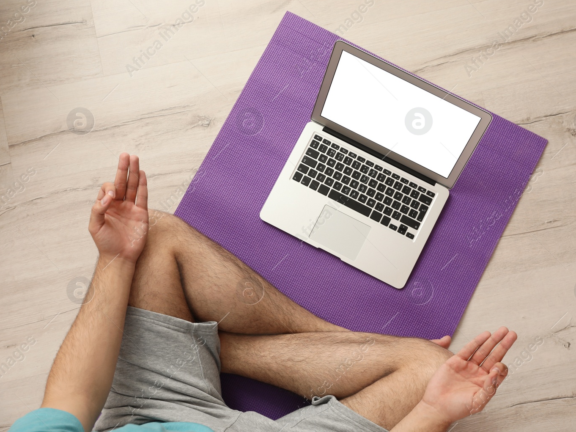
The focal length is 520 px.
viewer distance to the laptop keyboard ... 977 mm
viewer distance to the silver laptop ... 973 mm
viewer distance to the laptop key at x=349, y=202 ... 979 mm
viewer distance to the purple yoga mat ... 1014 mm
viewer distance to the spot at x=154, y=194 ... 1047 mm
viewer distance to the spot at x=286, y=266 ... 1016 mm
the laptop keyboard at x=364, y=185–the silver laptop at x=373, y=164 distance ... 44 mm
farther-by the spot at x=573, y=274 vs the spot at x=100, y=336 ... 229 mm
